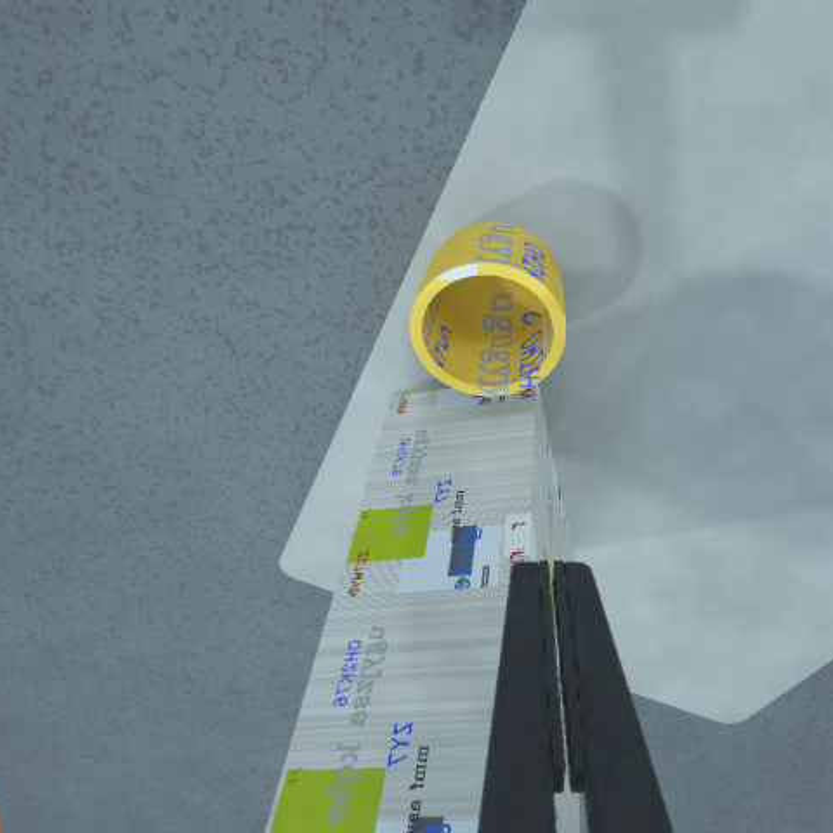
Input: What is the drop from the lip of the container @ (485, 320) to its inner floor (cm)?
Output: 2.8cm
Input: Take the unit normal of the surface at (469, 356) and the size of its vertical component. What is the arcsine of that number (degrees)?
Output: 2°
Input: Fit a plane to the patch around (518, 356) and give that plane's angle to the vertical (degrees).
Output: 2°
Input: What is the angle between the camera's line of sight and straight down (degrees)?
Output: 40°
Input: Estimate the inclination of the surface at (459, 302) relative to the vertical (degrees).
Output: 90°
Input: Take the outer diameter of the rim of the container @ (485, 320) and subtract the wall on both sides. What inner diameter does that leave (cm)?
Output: 4.1cm
